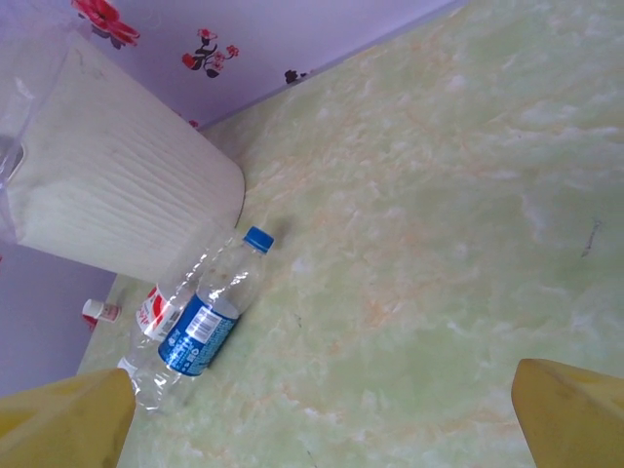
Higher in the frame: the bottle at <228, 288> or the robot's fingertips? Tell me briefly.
In the frame, the bottle at <228, 288> appears higher than the robot's fingertips.
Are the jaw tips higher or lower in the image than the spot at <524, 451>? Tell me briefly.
In the image, the jaw tips appear higher than the spot at <524, 451>.
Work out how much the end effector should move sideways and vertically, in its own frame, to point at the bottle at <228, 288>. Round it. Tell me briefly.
It's 10 cm to the left and 15 cm down.
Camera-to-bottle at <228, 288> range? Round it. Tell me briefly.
Estimated at 41 cm.
